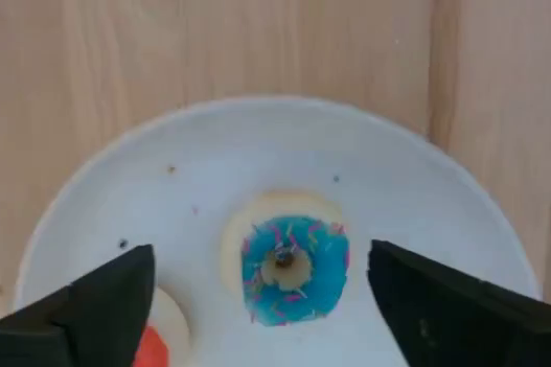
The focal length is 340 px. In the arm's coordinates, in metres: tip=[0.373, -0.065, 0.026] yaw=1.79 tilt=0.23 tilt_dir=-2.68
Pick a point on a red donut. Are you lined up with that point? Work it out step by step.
Red donut: pixel (148, 353)
Spot straight below the gripper: (257, 242)
Gap right in the image ≈ -0.041 m
Gap up in the image ≈ -0.044 m
Image right, in the arm's axes = (cos(yaw), sin(yaw)) = (cos(1.79), sin(1.79)) = (-0.217, 0.976)
Image up, in the arm's axes = (-sin(yaw), cos(yaw)) = (-0.976, -0.217)
Move = gap right × image right + gap up × image up = -0.041 × (-0.217, 0.976) + (-0.044) × (-0.976, -0.217) = (0.052, -0.030) m
Goal = tip + move = (0.373, -0.065) + (0.052, -0.030) = (0.425, -0.095) m
Distance to move = √(0.052² + (-0.030)²) = 0.060 m
Lined up (within 0.02 m)? 0.060 ≥ 0.02, so no
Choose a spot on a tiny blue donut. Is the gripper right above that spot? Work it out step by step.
Tiny blue donut: pixel (295, 266)
Spot straight below the gripper: (257, 242)
Gap right in the image ≈ 0.014 m
Gap up in the image ≈ -0.009 m
Image right, in the arm's axes = (cos(yaw), sin(yaw)) = (cos(1.79), sin(1.79)) = (-0.217, 0.976)
Image up, in the arm's axes = (-sin(yaw), cos(yaw)) = (-0.976, -0.217)
Move = gap right × image right + gap up × image up = 0.014 × (-0.217, 0.976) + (-0.009) × (-0.976, -0.217) = (0.006, 0.016) m
Goal = tip + move = (0.373, -0.065) + (0.006, 0.016) = (0.379, -0.049) m
Distance to move = √(0.006² + 0.016²) = 0.017 m
Lined up (within 0.02 m)? 0.017 < 0.02, so yes
